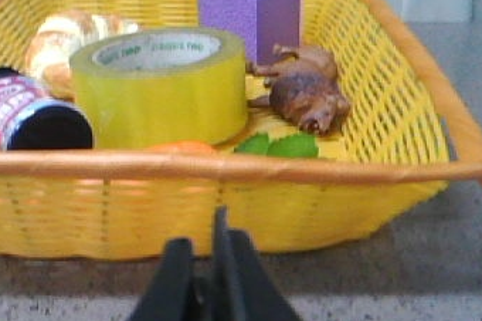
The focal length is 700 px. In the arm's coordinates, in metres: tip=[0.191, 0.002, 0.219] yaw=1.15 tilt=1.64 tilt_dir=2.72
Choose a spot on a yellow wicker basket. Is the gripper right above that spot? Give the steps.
Yellow wicker basket: pixel (63, 212)
Going straight down, the gripper lands: below the image
Gap right in the image ≈ -0.061 m
Gap up in the image ≈ 0.155 m
Image right, in the arm's axes = (cos(yaw), sin(yaw)) = (cos(1.15), sin(1.15)) = (0.408, 0.913)
Image up, in the arm's axes = (-sin(yaw), cos(yaw)) = (-0.913, 0.408)
Move = gap right × image right + gap up × image up = -0.061 × (0.408, 0.913) + 0.155 × (-0.913, 0.408) = (-0.166, 0.008) m
New position = tip + move = (0.191, 0.002) + (-0.166, 0.008) = (0.025, 0.010) m
Distance to move = √((-0.166)² + 0.008²) = 0.166 m
Lined up (within 0.02 m)? 0.166 ≥ 0.02, so no
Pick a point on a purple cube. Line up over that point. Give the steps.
Purple cube: pixel (251, 3)
Going straight down, the gripper lands: below the image
Gap right in the image ≈ 0.034 m
Gap up in the image ≈ 0.413 m
Image right, in the arm's axes = (cos(yaw), sin(yaw)) = (cos(1.15), sin(1.15)) = (0.408, 0.913)
Image up, in the arm's axes = (-sin(yaw), cos(yaw)) = (-0.913, 0.408)
Move = gap right × image right + gap up × image up = 0.034 × (0.408, 0.913) + 0.413 × (-0.913, 0.408) = (-0.363, 0.200) m
New position = tip + move = (0.191, 0.002) + (-0.363, 0.200) = (-0.172, 0.202) m
Distance to move = √((-0.363)² + 0.200²) = 0.414 m
Lined up to begin with (within 0.02 m)? 0.414 ≥ 0.02, so no
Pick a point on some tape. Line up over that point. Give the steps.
Tape: pixel (153, 85)
Going straight down, the gripper lands: below the image
Gap right in the image ≈ -0.030 m
Gap up in the image ≈ 0.273 m
Image right, in the arm's axes = (cos(yaw), sin(yaw)) = (cos(1.15), sin(1.15)) = (0.408, 0.913)
Image up, in the arm's axes = (-sin(yaw), cos(yaw)) = (-0.913, 0.408)
Move = gap right × image right + gap up × image up = -0.030 × (0.408, 0.913) + 0.273 × (-0.913, 0.408) = (-0.261, 0.084) m
New position = tip + move = (0.191, 0.002) + (-0.261, 0.084) = (-0.070, 0.086) m
Distance to move = √((-0.261)² + 0.084²) = 0.274 m
Lined up to begin with (within 0.02 m)? 0.274 ≥ 0.02, so no
